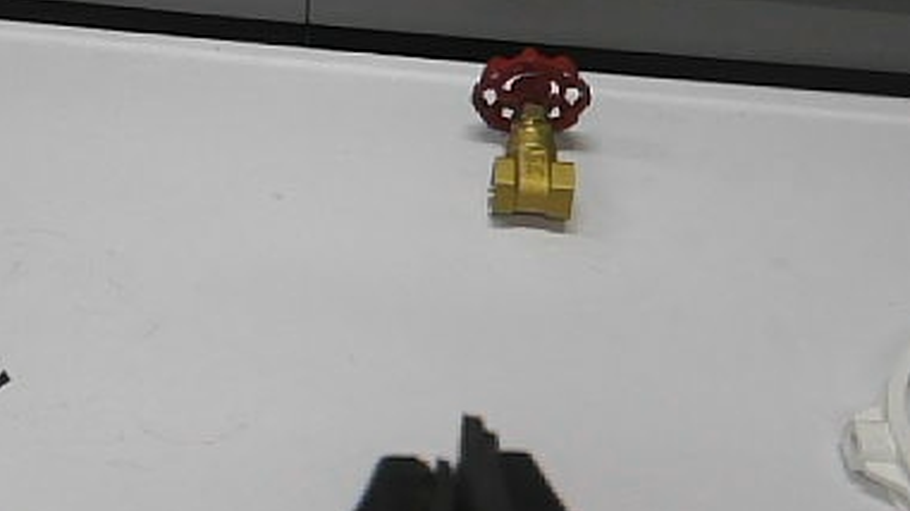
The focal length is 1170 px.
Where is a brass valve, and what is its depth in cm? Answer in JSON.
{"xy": [531, 94], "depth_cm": 51.3}
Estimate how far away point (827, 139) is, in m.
0.559
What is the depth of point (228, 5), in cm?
57.1
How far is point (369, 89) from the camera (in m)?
0.556
